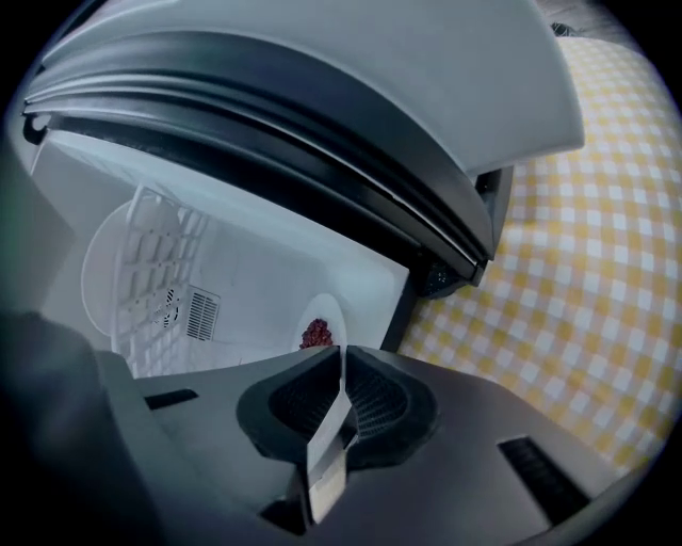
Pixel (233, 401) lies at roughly 0.039 m from the camera.
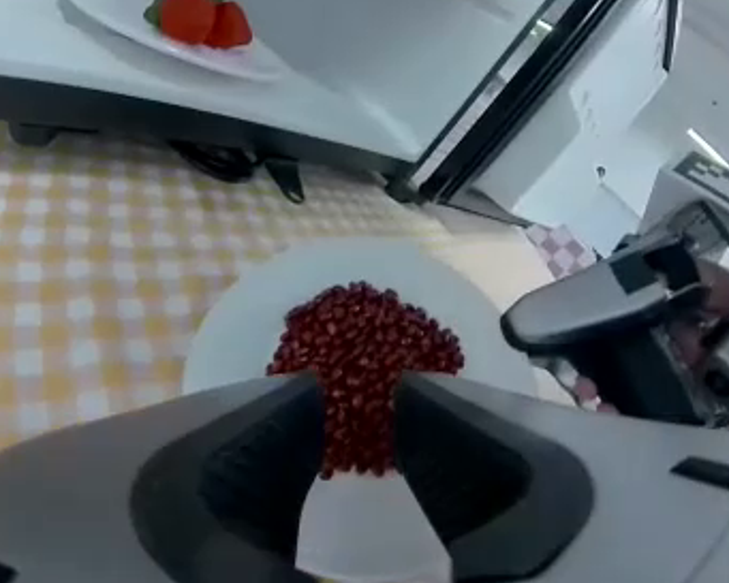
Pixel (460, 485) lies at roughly 0.091 m from the camera.
